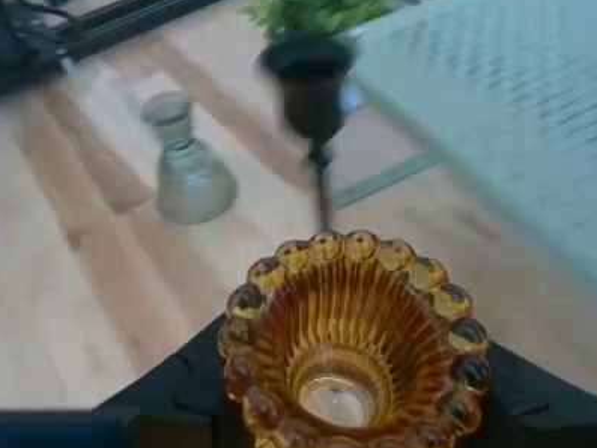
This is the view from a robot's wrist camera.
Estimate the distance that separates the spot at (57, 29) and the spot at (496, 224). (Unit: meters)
0.566
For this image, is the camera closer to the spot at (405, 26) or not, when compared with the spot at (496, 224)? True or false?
True
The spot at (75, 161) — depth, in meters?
0.462
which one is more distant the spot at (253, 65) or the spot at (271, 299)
spot at (253, 65)
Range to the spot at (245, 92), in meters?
0.511
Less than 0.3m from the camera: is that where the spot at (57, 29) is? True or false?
False
